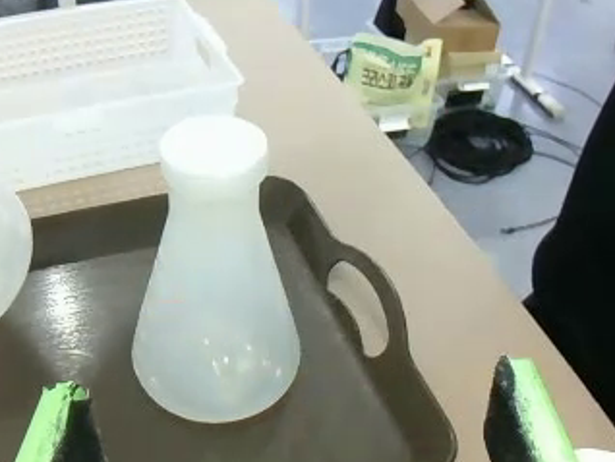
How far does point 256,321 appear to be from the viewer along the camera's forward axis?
374 millimetres

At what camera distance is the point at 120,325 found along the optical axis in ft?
1.507

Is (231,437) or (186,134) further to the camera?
(231,437)

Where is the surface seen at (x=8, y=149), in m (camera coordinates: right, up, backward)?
(-0.239, 0.065, -0.528)

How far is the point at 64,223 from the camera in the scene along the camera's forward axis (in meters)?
0.504

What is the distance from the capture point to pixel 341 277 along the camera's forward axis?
19.64 inches

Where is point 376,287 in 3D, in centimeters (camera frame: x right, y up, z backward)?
(4.5, -3.7, -45.9)

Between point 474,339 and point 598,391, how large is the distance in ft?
0.446

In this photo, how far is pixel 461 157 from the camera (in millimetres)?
2112

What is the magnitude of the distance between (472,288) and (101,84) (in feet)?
1.427

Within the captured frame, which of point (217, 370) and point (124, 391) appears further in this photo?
point (124, 391)

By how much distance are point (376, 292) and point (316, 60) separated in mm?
396

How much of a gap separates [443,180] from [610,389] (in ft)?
5.225

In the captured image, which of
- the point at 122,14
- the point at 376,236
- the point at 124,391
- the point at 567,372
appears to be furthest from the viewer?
the point at 122,14

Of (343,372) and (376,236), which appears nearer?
(343,372)

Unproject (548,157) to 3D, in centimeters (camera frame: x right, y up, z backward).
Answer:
(79.5, 24.1, -222.7)

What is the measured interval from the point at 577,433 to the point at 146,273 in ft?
1.040

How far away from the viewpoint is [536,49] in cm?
246.3

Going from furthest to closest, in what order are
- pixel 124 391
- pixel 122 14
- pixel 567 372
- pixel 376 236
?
pixel 122 14, pixel 376 236, pixel 567 372, pixel 124 391

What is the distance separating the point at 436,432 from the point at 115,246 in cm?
27.1

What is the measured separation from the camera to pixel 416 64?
6.500 feet

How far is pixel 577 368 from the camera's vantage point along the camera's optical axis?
1.771 ft

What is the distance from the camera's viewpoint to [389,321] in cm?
44.4
